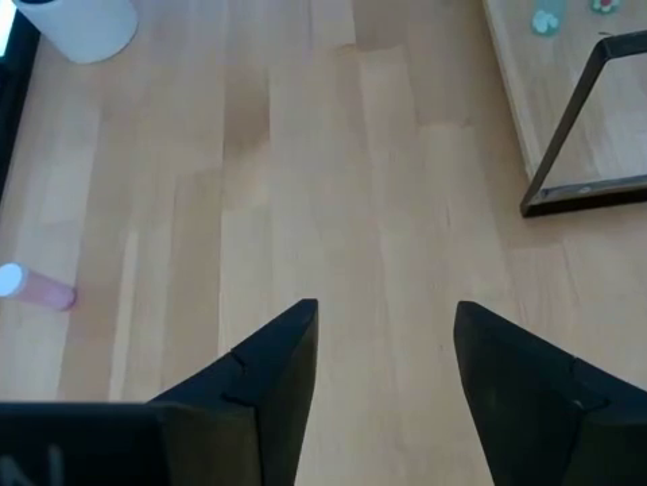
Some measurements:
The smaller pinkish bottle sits 335 mm from the camera.
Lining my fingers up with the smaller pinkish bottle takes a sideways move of 266 mm left.
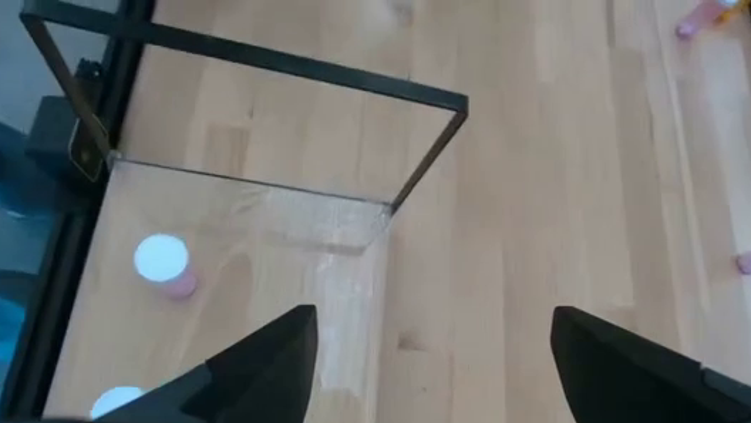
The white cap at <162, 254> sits 246 mm from the camera.
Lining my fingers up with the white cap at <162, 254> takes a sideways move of 131 mm left.
